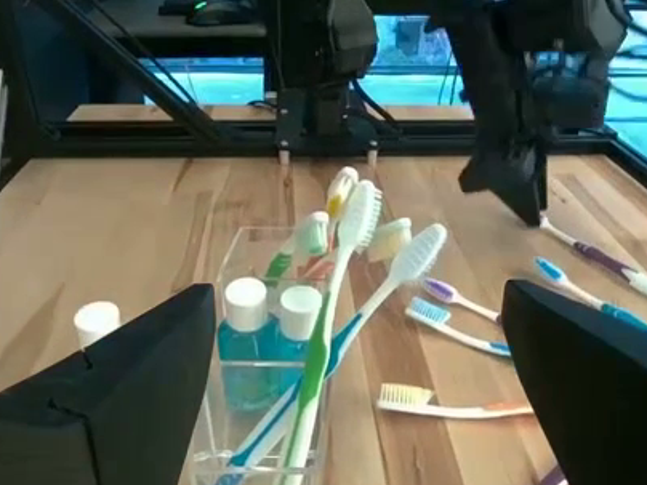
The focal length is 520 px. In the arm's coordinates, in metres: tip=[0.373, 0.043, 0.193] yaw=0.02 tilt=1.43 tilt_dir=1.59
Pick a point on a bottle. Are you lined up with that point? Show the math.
Bottle: pixel (247, 332)
Going straight down, the gripper lands: below the picture
Offset right in the picture ≈ -0.051 m
Offset up in the picture ≈ 0.125 m
Picture right, in the arm's axes = (cos(yaw), sin(yaw)) = (cos(0.02), sin(0.02)) = (1.000, 0.020)
Picture up, in the arm's axes = (-sin(yaw), cos(yaw)) = (-0.020, 1.000)
Move = offset right × picture right + offset up × picture up = -0.051 × (1.000, 0.020) + 0.125 × (-0.020, 1.000) = (-0.053, 0.124) m
Goal = tip + move = (0.373, 0.043) + (-0.053, 0.124) = (0.320, 0.167) m
Distance to move = √((-0.053)² + 0.124²) = 0.135 m
Lined up (within 0.02 m)? 0.135 ≥ 0.02, so no
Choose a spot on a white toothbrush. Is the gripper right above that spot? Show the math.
White toothbrush: pixel (425, 312)
Going straight down, the gripper lands: below the picture
Offset right in the picture ≈ 0.068 m
Offset up in the picture ≈ 0.223 m
Picture right, in the arm's axes = (cos(yaw), sin(yaw)) = (cos(0.02), sin(0.02)) = (1.000, 0.020)
Picture up, in the arm's axes = (-sin(yaw), cos(yaw)) = (-0.020, 1.000)
Move = offset right × picture right + offset up × picture up = 0.068 × (1.000, 0.020) + 0.223 × (-0.020, 1.000) = (0.064, 0.224) m
Goal = tip + move = (0.373, 0.043) + (0.064, 0.224) = (0.437, 0.267) m
Distance to move = √(0.064² + 0.224²) = 0.233 m
Lined up (within 0.02 m)? 0.233 ≥ 0.02, so no
